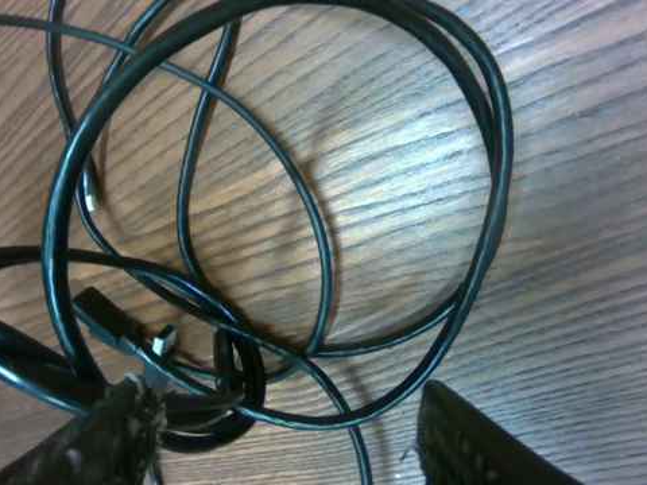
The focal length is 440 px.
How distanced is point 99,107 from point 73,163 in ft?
0.065

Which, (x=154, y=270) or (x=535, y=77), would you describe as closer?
(x=535, y=77)

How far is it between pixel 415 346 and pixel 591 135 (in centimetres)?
9.6

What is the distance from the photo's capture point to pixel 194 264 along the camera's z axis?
205 mm

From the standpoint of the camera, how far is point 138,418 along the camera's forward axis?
7.9cm

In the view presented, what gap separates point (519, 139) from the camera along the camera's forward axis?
156mm

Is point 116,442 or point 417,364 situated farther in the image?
point 417,364

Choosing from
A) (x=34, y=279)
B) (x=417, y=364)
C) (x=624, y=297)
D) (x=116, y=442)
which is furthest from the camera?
(x=34, y=279)

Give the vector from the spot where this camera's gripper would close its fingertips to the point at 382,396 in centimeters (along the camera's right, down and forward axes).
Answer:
(3.0, 2.7, 8.1)

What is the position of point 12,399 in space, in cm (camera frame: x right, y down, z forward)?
(-20.1, 10.2, 26.7)

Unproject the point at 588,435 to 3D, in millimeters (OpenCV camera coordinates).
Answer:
(93, 68, 160)

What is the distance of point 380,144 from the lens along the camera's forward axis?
171 mm

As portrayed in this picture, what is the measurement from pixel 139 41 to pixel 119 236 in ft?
0.319

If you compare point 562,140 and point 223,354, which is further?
point 223,354

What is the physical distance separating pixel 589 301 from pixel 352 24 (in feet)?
0.432

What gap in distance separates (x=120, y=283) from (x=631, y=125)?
0.747 feet

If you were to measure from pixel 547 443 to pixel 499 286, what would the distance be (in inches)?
2.36

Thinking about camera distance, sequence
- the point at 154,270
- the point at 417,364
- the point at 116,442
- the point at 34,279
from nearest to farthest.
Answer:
the point at 116,442 < the point at 417,364 < the point at 154,270 < the point at 34,279

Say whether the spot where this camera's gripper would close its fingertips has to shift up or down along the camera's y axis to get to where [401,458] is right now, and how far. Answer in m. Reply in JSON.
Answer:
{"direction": "down", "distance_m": 0.055}

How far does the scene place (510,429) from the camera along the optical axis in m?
0.168

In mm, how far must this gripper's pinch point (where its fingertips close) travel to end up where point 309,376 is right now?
102

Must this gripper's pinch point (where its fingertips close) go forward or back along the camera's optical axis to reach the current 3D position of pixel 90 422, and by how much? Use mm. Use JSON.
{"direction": "back", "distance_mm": 28}

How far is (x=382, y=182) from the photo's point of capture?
0.173 meters

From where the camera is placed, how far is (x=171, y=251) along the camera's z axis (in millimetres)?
211

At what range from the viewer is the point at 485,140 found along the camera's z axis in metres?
0.156

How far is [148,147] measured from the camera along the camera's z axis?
0.682 ft

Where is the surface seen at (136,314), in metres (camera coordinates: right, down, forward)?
(-0.098, 0.038, 0.223)
